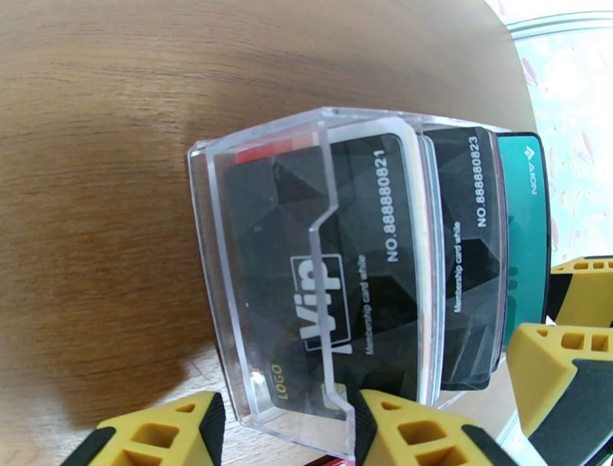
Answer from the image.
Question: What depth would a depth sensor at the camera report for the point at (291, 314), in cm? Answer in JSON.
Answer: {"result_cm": 8.6}

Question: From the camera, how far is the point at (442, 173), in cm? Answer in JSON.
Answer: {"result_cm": 7.8}

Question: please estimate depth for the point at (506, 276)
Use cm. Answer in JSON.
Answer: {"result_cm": 8.5}

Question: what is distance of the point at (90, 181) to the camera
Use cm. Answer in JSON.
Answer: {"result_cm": 7.7}

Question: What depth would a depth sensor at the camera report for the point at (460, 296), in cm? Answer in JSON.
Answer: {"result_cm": 8.2}

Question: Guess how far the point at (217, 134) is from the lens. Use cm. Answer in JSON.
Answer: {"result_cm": 9.9}

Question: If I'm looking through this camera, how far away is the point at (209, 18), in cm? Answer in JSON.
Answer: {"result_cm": 9.2}

